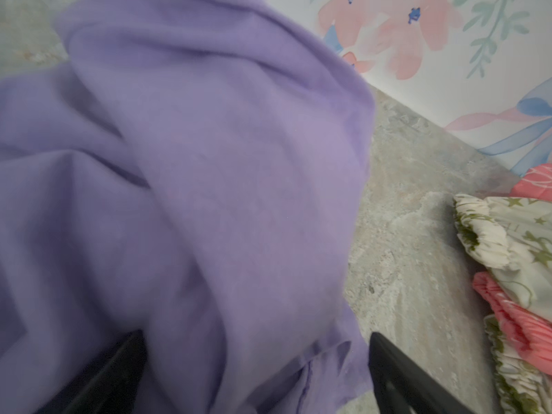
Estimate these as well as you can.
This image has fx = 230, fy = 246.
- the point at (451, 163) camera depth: 29.3 centimetres
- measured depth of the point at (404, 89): 31.7 centimetres
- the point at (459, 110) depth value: 33.0 centimetres
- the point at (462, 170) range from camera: 29.6 centimetres
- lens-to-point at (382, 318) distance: 17.1 centimetres
